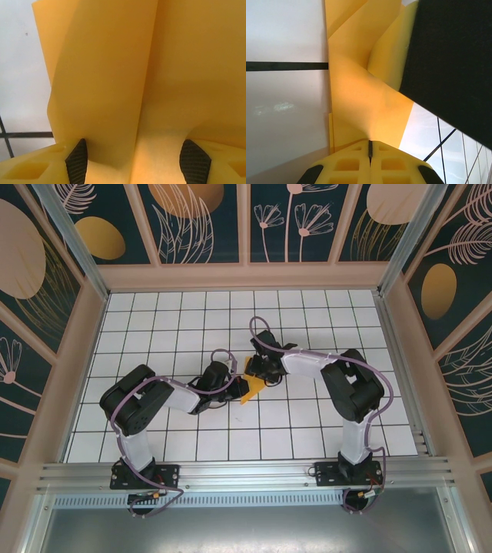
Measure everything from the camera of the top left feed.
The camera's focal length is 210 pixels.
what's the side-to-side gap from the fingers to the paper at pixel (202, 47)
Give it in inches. It's 0.9 inches to the right.
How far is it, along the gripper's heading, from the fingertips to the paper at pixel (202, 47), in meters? 0.007 meters ahead.
